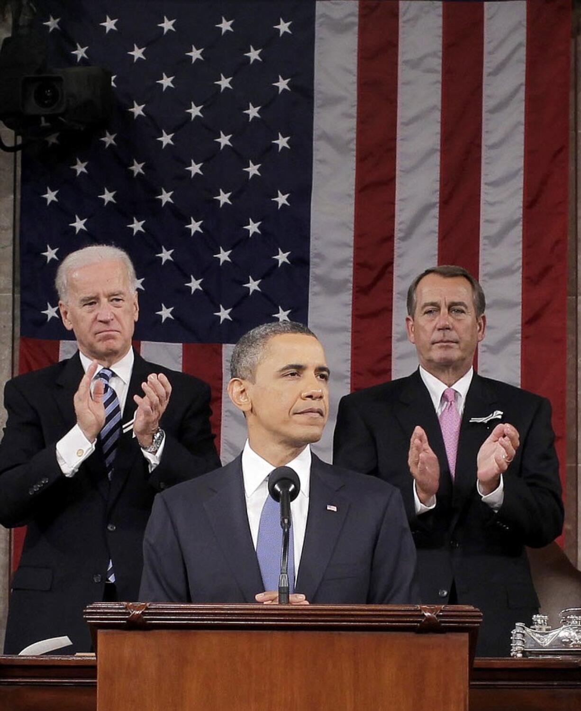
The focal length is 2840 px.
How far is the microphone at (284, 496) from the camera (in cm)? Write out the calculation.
Opposite edges: (284, 466), (284, 604)
True size parallel to the image plane ≈ 35.3 cm
Apparent size = 604 - 466 = 138 px
Distance from the camera = focal length * true size / apparent size = 2840 * 35.3 / 138 = 726.5 cm
